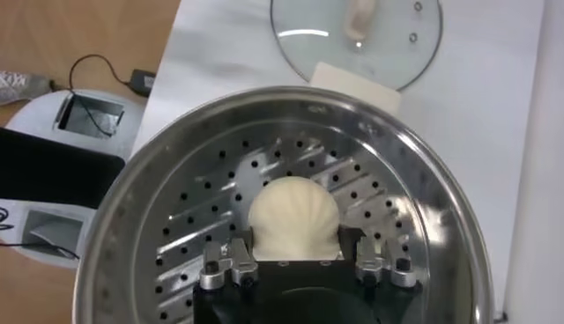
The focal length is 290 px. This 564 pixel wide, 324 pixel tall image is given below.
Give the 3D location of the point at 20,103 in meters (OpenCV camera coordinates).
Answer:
(-1.035, -0.251, 1.128)

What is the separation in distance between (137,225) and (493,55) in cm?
57.4

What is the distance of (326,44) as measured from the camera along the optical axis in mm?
457

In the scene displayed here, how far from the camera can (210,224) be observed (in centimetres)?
27.4

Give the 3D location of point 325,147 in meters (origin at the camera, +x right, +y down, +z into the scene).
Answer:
(0.041, -0.020, 0.292)

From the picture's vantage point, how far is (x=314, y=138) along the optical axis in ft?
0.955

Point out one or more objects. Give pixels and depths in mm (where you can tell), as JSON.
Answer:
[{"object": "bun", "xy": [293, 220]}, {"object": "perforated tray", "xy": [388, 220], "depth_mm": 282}]

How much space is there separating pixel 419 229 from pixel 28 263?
1365 mm

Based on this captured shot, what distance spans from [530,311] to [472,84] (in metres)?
0.340

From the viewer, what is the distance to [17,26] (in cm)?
119.8

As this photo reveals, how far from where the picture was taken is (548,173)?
40.9cm

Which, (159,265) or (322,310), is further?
(159,265)

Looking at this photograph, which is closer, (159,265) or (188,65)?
(159,265)

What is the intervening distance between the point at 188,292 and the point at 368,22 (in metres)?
0.423

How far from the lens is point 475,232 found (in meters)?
0.217

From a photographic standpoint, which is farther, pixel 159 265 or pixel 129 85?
pixel 129 85

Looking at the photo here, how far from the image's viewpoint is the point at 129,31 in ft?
4.010

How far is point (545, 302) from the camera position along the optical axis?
375 mm
